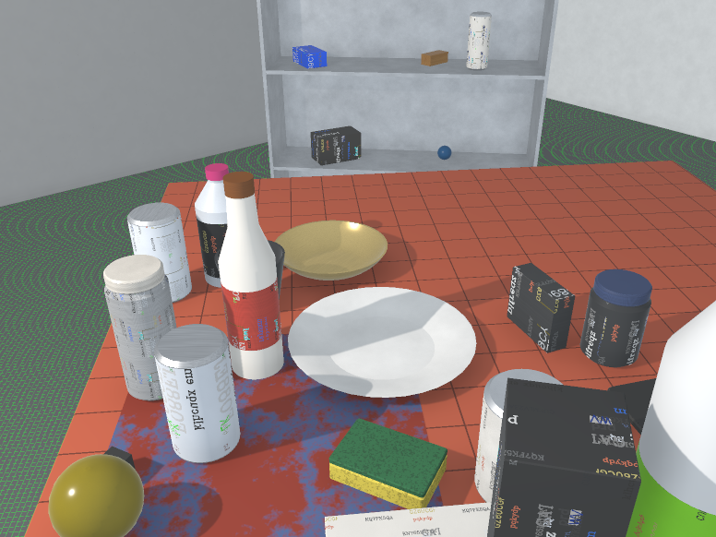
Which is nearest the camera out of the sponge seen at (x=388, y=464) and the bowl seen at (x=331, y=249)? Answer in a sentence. The nearer to the camera, of the sponge seen at (x=388, y=464) and the bowl seen at (x=331, y=249), is the sponge.
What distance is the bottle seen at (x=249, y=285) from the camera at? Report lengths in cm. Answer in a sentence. Along the camera's viewing axis, the bottle seen at (x=249, y=285) is 68.4 cm out.
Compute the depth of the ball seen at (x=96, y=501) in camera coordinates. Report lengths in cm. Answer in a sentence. The distance between the camera and the ball seen at (x=96, y=501) comes out to 51.8 cm.
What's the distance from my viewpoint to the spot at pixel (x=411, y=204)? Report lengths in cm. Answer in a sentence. From the lens, the spot at pixel (x=411, y=204) is about 115.6 cm away.
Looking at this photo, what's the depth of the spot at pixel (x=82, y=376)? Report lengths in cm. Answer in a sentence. The spot at pixel (x=82, y=376) lies at roughly 189.1 cm from the camera.
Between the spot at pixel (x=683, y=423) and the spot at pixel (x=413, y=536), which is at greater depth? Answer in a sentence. Of the spot at pixel (x=683, y=423) and the spot at pixel (x=413, y=536), the one sitting further away is the spot at pixel (x=413, y=536).
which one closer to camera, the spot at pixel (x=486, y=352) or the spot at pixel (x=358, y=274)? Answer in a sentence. Weighing the spot at pixel (x=486, y=352) against the spot at pixel (x=358, y=274) for camera distance, the nearer is the spot at pixel (x=486, y=352).
